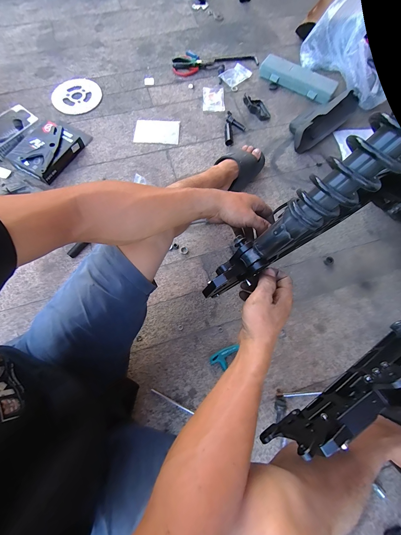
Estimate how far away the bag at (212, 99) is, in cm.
84.5
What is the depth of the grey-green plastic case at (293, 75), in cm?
86.3
